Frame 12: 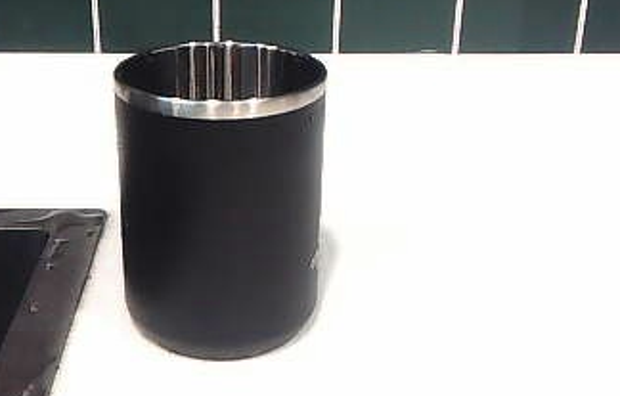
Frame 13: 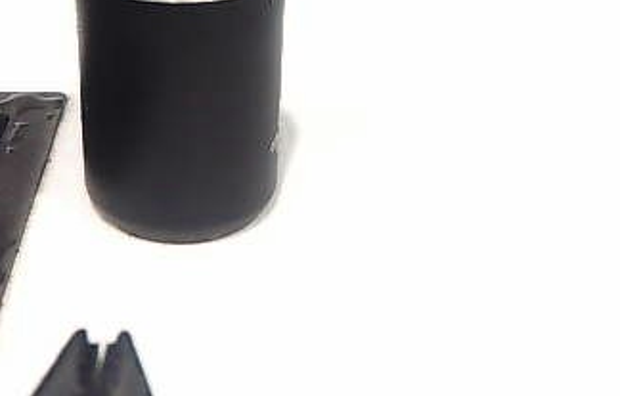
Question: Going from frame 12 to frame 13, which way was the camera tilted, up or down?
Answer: down

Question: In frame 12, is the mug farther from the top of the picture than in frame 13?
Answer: yes

